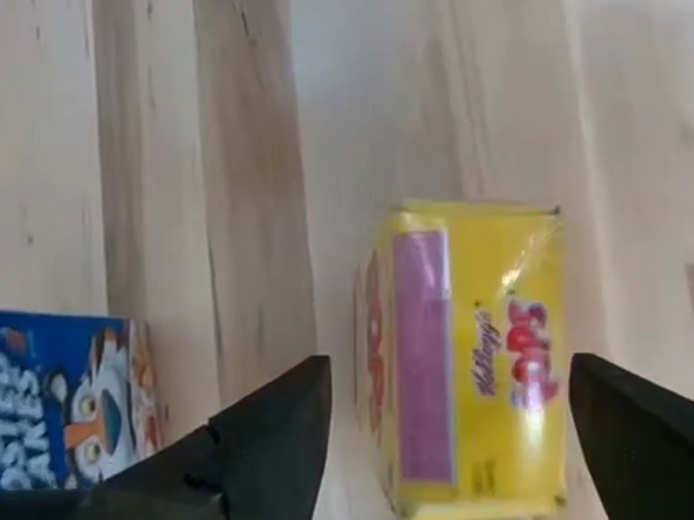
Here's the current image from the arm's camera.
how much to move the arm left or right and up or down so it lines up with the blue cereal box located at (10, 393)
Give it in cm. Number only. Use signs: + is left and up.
[+11.0, -1.7]
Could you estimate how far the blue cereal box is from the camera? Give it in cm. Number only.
13.3
